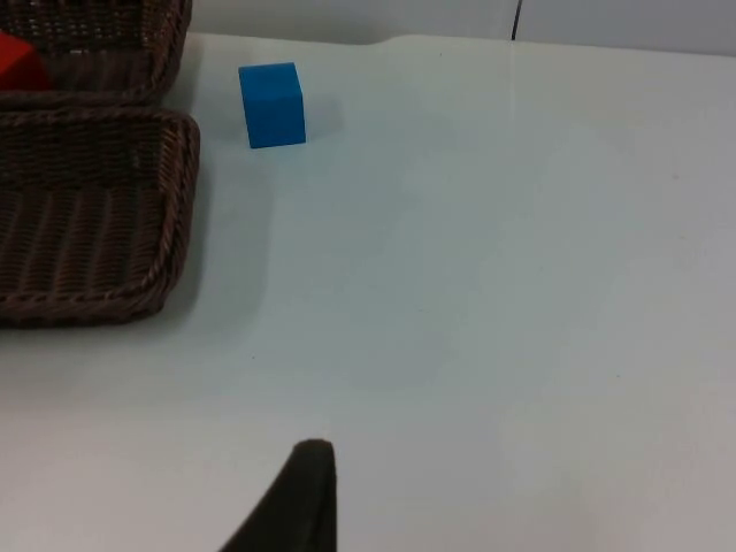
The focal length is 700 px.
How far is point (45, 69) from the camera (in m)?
0.659
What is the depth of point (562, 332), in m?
0.485
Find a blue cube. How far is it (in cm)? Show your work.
Pixel: (274, 105)
Edge pixels: (268, 64), (278, 145)
Size in pixels = sqrt((278 - 268)**2 + (145 - 64)**2) = 82 px
True size ~ 6.8 cm
Distance from the camera = focal length * true size / size in pixels = 700 * 6.8 / 82 = 58.0 cm
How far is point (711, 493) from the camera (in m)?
0.410
